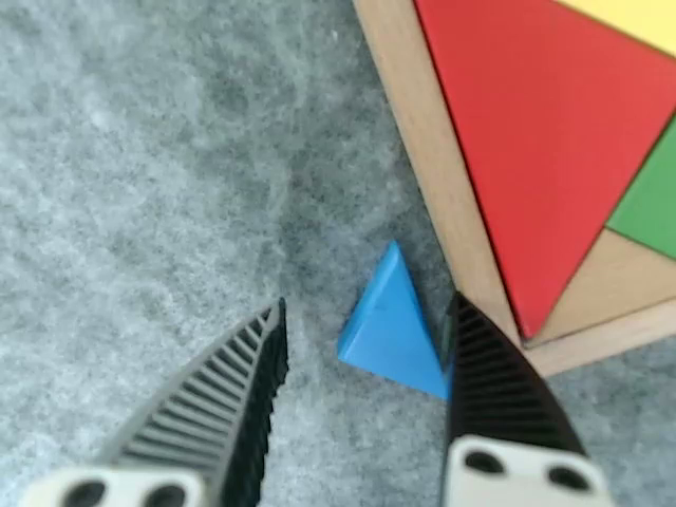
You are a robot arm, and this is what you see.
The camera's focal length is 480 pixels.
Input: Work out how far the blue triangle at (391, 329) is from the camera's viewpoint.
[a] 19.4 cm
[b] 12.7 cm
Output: b
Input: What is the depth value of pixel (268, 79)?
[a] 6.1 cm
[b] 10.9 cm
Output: b
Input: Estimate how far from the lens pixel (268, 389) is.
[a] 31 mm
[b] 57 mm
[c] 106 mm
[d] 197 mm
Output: c
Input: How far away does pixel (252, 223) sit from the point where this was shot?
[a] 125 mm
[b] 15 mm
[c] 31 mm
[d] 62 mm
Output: a
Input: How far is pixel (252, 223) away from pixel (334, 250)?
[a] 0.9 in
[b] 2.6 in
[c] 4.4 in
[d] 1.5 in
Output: a
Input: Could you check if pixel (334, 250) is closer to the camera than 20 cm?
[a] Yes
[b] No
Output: a
